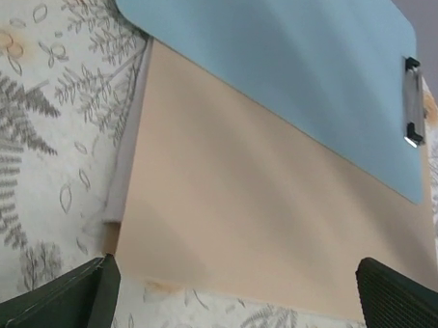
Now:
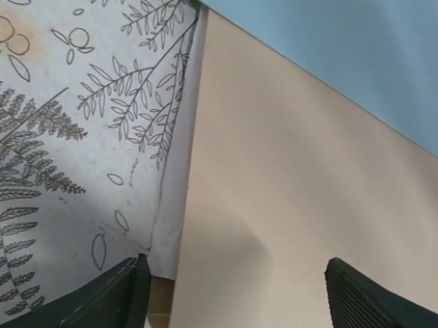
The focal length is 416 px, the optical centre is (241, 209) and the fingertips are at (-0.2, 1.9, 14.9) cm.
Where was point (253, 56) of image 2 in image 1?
[189, 74]
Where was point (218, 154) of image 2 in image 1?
[162, 154]
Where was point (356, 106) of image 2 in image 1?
[282, 120]
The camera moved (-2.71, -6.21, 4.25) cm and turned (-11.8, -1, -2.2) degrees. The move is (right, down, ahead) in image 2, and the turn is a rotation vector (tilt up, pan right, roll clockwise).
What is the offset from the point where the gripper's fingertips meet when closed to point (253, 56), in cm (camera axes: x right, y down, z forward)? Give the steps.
In image 1: (189, 74)
Lens distortion: small
Without the rotation = (189, 74) rotated by (11.8, 1, 2.2) degrees = (199, -31)
Disparity in y = -31 − 56 = -87 px
Pixels from centre = -31 − 209 = -240 px
Depth = (focal length × move down − pixels from centre × move ahead) / disparity = (416 × (-6.21) − (-240) × 4.25) / (-87) = (-2583.36 − (-1020)) / (-87) = -1563.36 / (-87) = 18.0 cm
Right of the camera = (x − centre x) × depth / focal length = (253 − 241) × 18.0 / 416 = 0.5 cm
Down from the camera = (y − centre y) × depth / focal length = (56 − 209) × 18.0 / 416 = -6.6 cm
From the fingertips = (right, down, depth) − fingertips = (0.5, -6.6, 18.0) − (-0.2, 1.9, 14.9) = (0.7, -8.5, 3.1) cm
Between the fingers? no
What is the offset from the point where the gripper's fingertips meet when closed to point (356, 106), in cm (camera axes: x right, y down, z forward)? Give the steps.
In image 1: (282, 120)
Lens distortion: small
Without the rotation = (282, 120) rotated by (11.8, 1, 2.2) degrees = (298, 27)
Disparity in y = 27 − 106 = -79 px
Pixels from centre = 27 − 209 = -182 px
Depth = (focal length × move down − pixels from centre × move ahead) / disparity = (416 × (-6.21) − (-182) × 4.25) / (-79) = (-2583.36 − (-773.5)) / (-79) = -1809.86 / (-79) = 22.9 cm
Right of the camera = (x − centre x) × depth / focal length = (356 − 241) × 22.9 / 416 = 6.3 cm
Down from the camera = (y − centre y) × depth / focal length = (106 − 209) × 22.9 / 416 = -5.7 cm
From the fingertips = (right, down, depth) − fingertips = (6.3, -5.7, 22.9) − (-0.2, 1.9, 14.9) = (6.5, -7.6, 8.0) cm
Between the fingers? no
